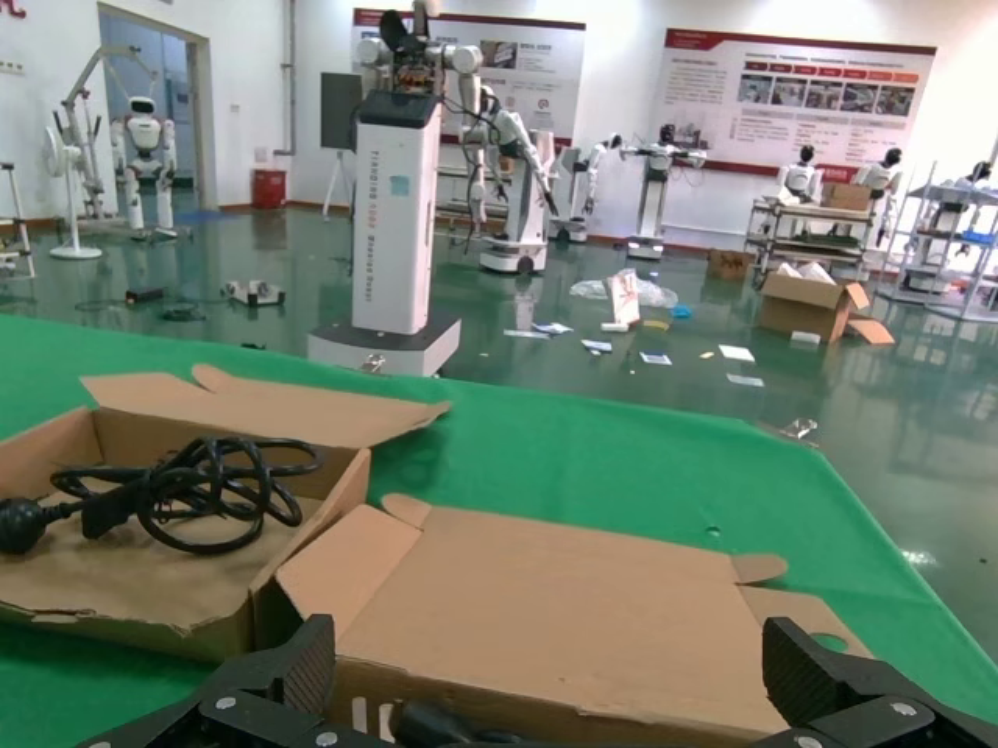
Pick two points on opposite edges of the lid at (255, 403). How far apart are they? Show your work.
Physical span ≈ 31.0 cm
Edges: (85, 377), (415, 429)
Span in the image = sqrt((415 - 85)^2 + (429 - 377)^2) = 334 px
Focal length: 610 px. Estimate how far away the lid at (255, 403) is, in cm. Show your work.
Distance = focal length * physical span / span in the image = 610 * 31.0 / 334 = 56.6 cm
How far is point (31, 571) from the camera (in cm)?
39.0
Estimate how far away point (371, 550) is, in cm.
39.2
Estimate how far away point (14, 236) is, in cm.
420.2
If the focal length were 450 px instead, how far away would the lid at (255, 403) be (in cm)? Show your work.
Distance = focal length * physical span / span in the image = 450 * 31.0 / 334 = 41.8 cm
